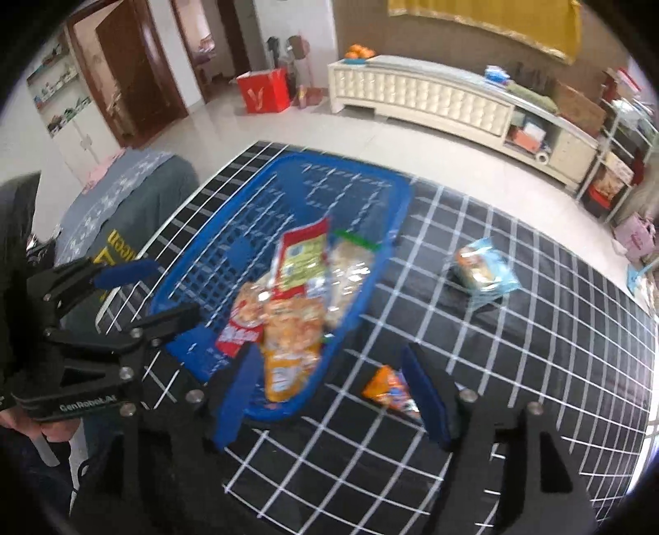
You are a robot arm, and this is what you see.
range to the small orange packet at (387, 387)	0.241 m.
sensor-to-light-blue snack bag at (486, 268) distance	0.285 m.
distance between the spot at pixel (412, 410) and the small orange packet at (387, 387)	0.038 m.
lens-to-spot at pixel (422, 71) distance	0.981 m.
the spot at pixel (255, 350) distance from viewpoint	0.110 m.
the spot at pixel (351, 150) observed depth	1.239 m.
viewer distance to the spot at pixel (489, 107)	0.943 m.
